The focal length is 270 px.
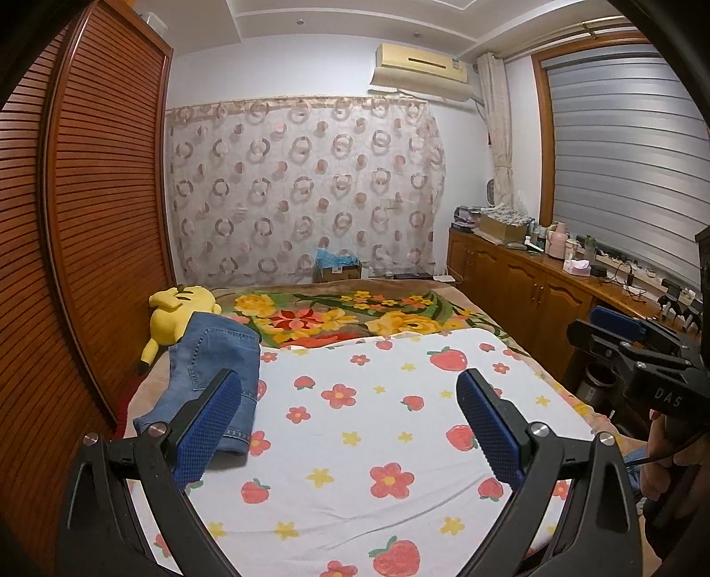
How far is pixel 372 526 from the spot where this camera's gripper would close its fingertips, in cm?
21.8

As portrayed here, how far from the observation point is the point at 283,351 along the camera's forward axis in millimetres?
511

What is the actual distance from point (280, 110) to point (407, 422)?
211.7cm

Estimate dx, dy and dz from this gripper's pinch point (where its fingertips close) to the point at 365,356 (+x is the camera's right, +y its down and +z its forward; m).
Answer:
(0.033, 0.075, 0.369)

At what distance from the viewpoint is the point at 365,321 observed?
47.21 inches

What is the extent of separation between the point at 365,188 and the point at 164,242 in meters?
1.503

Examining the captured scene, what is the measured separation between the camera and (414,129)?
6.084 feet

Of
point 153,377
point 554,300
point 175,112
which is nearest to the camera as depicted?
point 153,377

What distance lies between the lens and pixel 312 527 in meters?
0.206

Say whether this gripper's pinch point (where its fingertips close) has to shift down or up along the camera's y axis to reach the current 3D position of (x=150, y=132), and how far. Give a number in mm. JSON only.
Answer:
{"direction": "up", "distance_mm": 741}

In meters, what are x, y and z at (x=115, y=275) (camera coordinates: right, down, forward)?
(-0.780, -0.073, 0.670)

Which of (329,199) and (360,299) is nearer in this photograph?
(360,299)

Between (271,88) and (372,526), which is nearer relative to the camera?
(372,526)

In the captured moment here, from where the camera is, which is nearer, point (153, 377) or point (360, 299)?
point (153, 377)

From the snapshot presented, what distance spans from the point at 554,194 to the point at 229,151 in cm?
240.0

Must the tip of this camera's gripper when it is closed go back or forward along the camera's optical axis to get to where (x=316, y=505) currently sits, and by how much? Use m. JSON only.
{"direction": "forward", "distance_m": 0.103}

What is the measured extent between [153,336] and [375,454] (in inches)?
37.57

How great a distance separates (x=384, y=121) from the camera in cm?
180.9

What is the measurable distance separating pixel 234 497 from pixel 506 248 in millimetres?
1865

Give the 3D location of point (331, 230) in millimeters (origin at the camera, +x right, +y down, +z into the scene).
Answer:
(-129, -520, 2099)

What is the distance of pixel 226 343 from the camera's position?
0.413 metres

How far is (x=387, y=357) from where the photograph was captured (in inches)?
19.58

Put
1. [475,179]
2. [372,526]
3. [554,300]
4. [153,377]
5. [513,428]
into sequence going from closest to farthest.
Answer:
[513,428]
[372,526]
[153,377]
[554,300]
[475,179]

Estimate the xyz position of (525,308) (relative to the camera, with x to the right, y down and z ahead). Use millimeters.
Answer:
(1079, 67, 1410)

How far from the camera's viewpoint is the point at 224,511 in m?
0.209

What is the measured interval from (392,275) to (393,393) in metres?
1.855

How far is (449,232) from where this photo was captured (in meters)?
2.217
